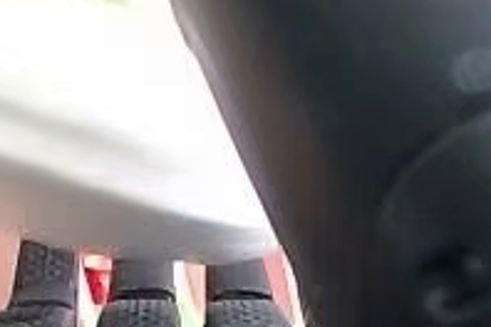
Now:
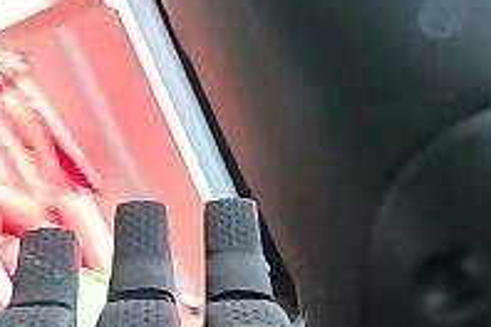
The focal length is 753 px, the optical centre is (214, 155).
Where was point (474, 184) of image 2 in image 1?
on the gripper
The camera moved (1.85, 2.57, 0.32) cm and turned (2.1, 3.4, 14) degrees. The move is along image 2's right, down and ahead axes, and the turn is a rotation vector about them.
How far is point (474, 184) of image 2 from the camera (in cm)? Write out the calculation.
In image 1: it moves with the camera, so can't triangulate
Depth ~ 5.3 cm
